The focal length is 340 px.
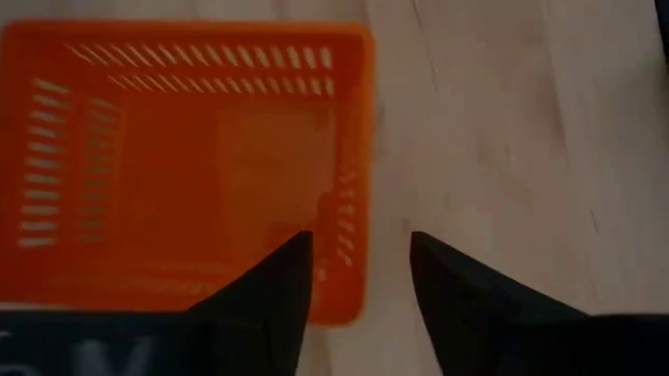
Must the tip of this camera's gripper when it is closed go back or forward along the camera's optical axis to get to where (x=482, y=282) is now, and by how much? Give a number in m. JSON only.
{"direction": "back", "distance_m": 0.039}

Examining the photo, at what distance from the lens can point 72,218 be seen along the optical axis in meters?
0.17

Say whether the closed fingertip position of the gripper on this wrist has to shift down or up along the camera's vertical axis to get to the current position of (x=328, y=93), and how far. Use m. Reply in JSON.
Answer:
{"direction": "up", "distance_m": 0.068}

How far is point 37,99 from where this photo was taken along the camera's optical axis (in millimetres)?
149

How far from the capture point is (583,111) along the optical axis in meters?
0.18

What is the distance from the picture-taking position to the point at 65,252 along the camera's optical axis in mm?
164

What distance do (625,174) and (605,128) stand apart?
2.6 centimetres

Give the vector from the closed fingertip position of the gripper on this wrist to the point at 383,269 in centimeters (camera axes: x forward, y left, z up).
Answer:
(7.0, -1.4, -2.3)

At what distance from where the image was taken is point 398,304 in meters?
0.18

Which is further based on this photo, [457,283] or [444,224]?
[444,224]

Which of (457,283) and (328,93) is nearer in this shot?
(457,283)

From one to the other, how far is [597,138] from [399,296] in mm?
135

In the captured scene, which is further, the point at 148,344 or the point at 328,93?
the point at 328,93

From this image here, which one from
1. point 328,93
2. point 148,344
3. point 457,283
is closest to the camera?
point 148,344

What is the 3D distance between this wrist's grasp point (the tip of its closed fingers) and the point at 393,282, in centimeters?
7.8

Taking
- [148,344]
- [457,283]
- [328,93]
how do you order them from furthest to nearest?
1. [328,93]
2. [457,283]
3. [148,344]

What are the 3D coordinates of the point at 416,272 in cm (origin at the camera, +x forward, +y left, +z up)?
(10.1, -2.4, -2.4)

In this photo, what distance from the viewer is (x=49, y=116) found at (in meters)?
0.15

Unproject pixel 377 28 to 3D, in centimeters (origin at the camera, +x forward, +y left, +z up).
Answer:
(18.6, -2.3, 9.0)

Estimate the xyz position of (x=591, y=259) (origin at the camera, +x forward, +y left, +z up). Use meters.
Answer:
(0.176, -0.134, -0.036)

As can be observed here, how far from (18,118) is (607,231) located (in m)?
0.29

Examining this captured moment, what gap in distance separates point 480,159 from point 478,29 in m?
0.07

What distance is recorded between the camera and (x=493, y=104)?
182 millimetres

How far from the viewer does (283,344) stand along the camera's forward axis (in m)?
0.07

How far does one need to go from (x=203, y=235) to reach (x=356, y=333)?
9.6 cm

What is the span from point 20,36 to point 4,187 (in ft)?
0.21

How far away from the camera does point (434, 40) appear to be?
0.607ft
